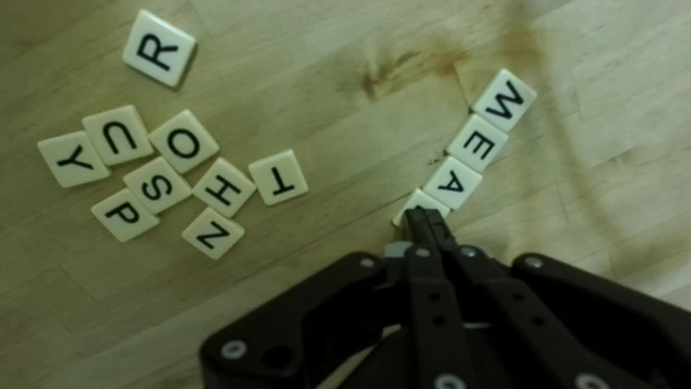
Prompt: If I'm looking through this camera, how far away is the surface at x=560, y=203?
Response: I'd say 7.1 inches.

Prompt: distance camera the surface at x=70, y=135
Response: Looks like 5.6 inches.

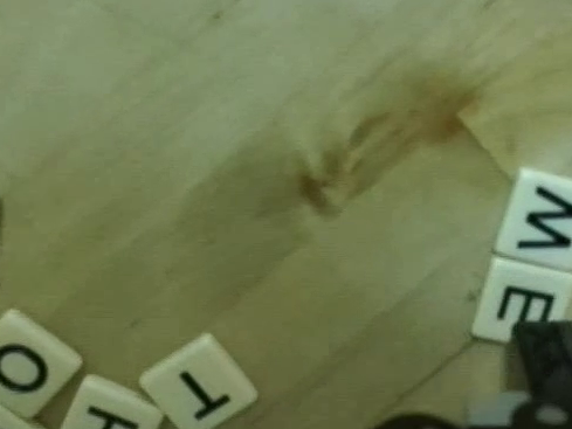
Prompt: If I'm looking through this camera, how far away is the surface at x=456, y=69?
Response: I'd say 6.6 inches.

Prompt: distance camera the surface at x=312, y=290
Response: Looks like 7.2 inches.

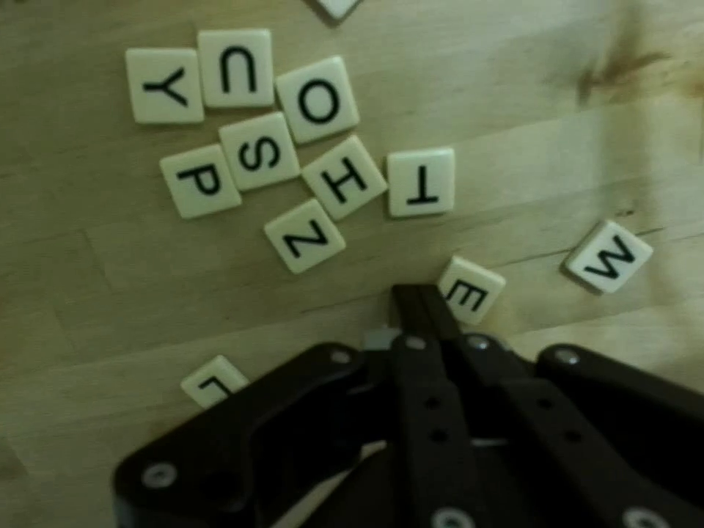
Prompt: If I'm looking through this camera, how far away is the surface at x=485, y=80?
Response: I'd say 5.8 inches.

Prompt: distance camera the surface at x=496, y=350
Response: Looks like 5.0 inches.

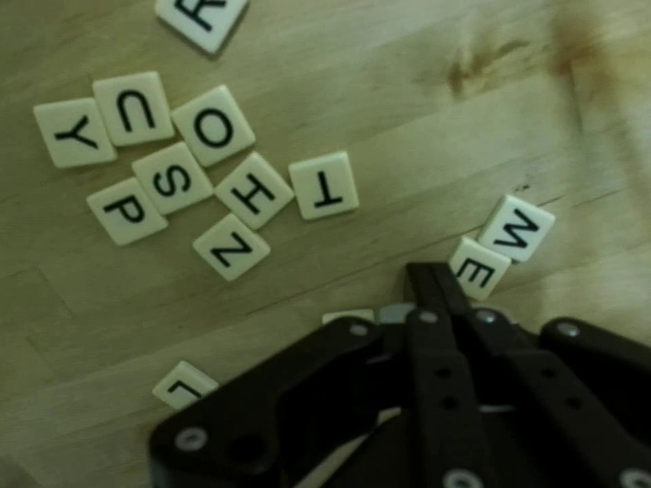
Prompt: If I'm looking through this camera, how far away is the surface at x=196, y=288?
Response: I'd say 6.9 inches.

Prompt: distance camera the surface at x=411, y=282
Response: Looks like 6.1 inches.

